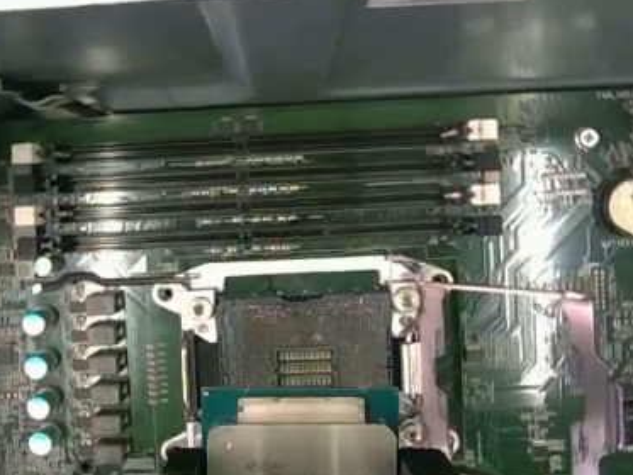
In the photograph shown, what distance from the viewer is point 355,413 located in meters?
0.158

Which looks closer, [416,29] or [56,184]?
[416,29]

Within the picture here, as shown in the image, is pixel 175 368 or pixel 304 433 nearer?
pixel 304 433

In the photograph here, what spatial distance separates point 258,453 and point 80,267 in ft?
0.365

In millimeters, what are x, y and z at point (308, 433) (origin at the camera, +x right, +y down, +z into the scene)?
(-2, 44, 153)

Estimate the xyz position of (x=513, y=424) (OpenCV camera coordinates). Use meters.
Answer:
(0.068, 0.065, 0.240)

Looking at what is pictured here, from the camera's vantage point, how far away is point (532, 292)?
23.8 centimetres

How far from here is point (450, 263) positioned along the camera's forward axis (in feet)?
0.775

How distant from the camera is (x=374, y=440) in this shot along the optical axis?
15.4 centimetres

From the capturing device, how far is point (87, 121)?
227 mm

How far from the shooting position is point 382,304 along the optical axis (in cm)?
23.2

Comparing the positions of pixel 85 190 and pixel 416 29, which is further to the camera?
pixel 85 190

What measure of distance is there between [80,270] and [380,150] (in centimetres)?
11.2

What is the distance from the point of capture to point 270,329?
0.231 meters

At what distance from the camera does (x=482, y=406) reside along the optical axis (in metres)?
0.239

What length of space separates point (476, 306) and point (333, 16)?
0.443 feet

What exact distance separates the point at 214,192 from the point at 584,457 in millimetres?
137
